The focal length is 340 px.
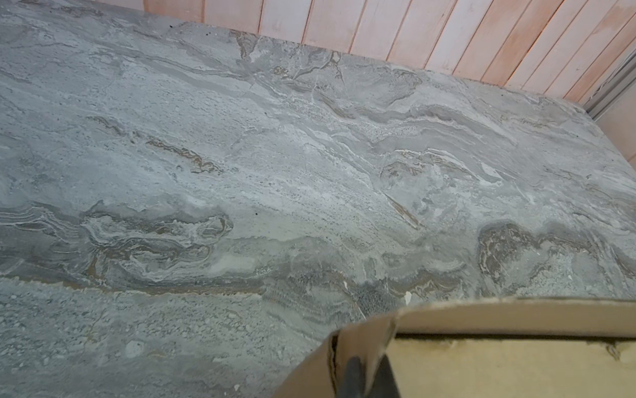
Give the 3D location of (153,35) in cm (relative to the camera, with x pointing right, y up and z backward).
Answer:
(-18.9, 18.1, -42.8)

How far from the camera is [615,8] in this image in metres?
0.553

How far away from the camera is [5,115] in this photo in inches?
12.73

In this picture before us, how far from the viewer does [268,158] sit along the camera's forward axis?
1.220 feet

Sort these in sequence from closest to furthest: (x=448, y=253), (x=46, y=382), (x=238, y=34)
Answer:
1. (x=46, y=382)
2. (x=448, y=253)
3. (x=238, y=34)

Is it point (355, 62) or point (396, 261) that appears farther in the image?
point (355, 62)

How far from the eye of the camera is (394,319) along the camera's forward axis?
0.288 feet

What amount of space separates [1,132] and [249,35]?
0.920 feet

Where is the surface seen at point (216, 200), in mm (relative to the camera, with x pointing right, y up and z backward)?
(-89, 0, -330)

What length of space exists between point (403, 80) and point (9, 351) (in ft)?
1.668

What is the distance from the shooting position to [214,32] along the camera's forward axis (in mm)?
463

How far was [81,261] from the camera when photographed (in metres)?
0.275

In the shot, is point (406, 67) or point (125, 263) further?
point (406, 67)

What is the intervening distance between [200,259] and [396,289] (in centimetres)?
17.2

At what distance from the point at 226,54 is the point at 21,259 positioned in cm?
28.6

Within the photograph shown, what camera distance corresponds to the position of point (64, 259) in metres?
0.273

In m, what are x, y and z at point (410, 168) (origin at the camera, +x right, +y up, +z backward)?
(0.119, 0.036, -0.426)

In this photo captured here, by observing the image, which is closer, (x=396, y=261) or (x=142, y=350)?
(x=142, y=350)

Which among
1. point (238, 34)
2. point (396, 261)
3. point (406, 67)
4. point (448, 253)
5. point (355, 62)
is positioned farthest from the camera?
point (406, 67)

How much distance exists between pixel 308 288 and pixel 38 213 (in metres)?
0.206

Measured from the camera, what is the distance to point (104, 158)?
324 millimetres

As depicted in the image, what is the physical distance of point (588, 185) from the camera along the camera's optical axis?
20.76 inches

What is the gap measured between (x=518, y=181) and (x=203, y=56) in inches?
18.00
